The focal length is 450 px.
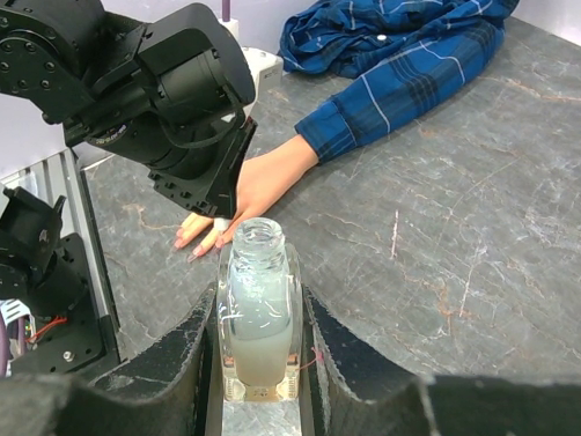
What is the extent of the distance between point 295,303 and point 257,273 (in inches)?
0.51

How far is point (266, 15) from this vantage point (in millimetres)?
748

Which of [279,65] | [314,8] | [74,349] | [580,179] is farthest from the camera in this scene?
[314,8]

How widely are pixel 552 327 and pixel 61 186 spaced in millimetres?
650

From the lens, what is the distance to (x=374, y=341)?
0.420 meters

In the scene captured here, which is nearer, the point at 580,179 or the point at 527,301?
the point at 527,301

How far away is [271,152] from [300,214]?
8.9 centimetres

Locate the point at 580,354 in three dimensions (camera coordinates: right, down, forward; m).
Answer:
(0.240, 0.113, 0.379)

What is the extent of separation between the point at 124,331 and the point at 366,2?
56.4cm

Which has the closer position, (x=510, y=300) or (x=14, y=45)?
(x=14, y=45)

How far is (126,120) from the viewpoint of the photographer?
0.985 feet

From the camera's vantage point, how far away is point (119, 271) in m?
0.536

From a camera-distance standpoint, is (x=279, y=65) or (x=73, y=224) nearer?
(x=279, y=65)

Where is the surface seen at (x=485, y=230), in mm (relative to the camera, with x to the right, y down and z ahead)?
(201, 13, 477)

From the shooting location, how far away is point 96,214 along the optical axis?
24.17 inches

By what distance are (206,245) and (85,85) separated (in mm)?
275

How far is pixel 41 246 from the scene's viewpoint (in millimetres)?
425

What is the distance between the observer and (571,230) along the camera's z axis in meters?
0.458

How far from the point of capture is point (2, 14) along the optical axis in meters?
0.238

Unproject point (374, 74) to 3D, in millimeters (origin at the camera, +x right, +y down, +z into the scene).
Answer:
(102, -175, 563)

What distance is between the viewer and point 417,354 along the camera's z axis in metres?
0.404

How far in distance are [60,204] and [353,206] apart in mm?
332

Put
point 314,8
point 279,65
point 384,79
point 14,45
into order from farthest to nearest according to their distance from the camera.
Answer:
1. point 314,8
2. point 384,79
3. point 279,65
4. point 14,45
